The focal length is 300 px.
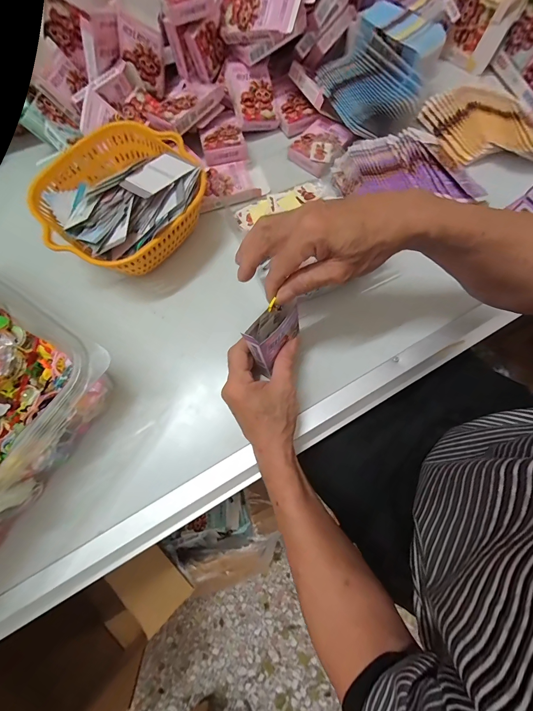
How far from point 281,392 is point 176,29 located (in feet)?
1.744

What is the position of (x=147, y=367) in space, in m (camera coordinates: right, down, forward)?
(-0.164, 0.016, 0.409)

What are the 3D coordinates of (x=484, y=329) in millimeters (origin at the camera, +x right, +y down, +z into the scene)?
(307, -36, 417)

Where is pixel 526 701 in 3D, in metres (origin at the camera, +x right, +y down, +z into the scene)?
(0.144, 0.192, 0.164)

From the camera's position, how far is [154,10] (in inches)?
16.47

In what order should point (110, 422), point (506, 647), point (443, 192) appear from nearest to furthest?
point (506, 647), point (110, 422), point (443, 192)

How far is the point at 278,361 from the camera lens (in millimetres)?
336

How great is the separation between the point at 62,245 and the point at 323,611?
485 millimetres

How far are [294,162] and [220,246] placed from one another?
197mm

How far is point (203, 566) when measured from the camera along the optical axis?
66.9 cm

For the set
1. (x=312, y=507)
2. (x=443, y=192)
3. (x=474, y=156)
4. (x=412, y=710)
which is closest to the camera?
(x=412, y=710)

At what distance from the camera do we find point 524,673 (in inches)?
6.80

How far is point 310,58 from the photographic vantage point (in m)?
0.510

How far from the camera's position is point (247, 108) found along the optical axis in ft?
1.567

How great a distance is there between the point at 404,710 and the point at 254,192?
56.8cm

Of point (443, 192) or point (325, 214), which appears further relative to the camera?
point (443, 192)

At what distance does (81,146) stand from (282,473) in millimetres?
510

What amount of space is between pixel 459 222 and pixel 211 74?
0.488 meters

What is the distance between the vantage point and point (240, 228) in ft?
1.480

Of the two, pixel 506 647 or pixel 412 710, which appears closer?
pixel 506 647

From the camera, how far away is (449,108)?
496 mm

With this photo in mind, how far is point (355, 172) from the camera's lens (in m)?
0.441

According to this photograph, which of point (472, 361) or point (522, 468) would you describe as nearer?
point (522, 468)
